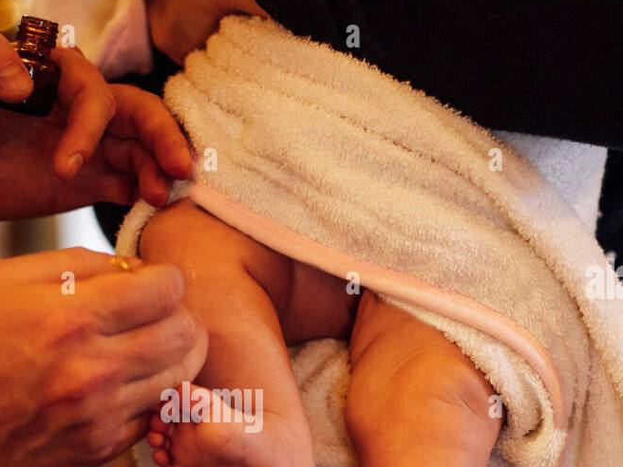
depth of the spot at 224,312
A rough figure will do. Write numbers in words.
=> one thousand eighty-one millimetres
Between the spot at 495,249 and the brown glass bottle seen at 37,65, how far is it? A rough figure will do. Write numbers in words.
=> two hundred sixty-eight millimetres
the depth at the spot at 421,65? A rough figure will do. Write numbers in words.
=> one thousand fifty-five millimetres
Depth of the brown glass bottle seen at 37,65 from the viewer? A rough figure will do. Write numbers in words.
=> one thousand ninety-eight millimetres
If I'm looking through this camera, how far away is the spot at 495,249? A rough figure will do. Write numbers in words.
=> one thousand sixty-seven millimetres
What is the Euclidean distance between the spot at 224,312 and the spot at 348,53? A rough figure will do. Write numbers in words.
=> one hundred fifty-four millimetres
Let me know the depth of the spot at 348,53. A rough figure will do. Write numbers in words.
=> one thousand eighty-one millimetres
